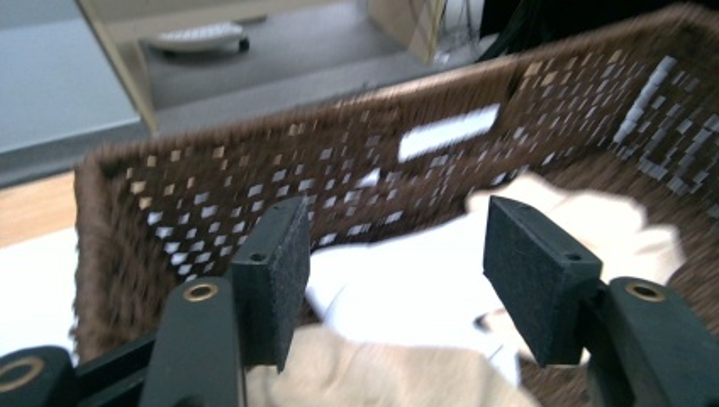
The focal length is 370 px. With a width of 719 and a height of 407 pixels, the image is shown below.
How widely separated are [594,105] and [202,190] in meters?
0.288

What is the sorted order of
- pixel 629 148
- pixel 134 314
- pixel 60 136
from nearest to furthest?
pixel 134 314 → pixel 629 148 → pixel 60 136

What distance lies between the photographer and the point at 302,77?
1.597 m

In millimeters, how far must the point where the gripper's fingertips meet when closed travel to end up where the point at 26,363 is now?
85

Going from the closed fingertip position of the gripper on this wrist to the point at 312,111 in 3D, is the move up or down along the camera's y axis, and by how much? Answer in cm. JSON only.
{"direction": "up", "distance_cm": 5.4}

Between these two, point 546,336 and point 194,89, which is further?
point 194,89

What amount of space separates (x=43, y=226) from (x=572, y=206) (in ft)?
1.374

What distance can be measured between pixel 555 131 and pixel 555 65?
6.2cm

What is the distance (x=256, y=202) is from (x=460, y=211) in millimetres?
155

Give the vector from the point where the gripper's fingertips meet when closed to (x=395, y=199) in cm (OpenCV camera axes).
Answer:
(1.5, -1.1, 13.7)

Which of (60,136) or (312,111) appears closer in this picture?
(312,111)

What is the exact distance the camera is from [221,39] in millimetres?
1656

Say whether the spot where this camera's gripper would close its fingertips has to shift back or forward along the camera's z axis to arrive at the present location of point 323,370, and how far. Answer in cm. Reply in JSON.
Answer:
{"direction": "forward", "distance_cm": 5.1}

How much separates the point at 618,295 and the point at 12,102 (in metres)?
1.551

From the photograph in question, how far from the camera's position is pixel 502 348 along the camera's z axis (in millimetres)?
206

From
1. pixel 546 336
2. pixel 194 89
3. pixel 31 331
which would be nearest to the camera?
pixel 546 336

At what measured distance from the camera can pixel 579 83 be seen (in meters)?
0.258

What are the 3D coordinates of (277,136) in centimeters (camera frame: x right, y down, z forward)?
(-4.1, -3.3, 18.3)

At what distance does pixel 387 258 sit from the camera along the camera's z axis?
0.243m

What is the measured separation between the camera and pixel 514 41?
131.9 centimetres

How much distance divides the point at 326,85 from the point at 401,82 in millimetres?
317

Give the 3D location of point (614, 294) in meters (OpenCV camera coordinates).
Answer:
(0.045, 0.016, 0.064)

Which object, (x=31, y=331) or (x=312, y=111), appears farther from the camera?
(x=31, y=331)

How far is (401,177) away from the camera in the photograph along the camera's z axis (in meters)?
0.241

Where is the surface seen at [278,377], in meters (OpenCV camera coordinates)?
(-0.035, 0.075, 0.159)

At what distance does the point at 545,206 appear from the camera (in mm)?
273

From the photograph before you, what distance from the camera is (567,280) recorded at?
0.069 meters
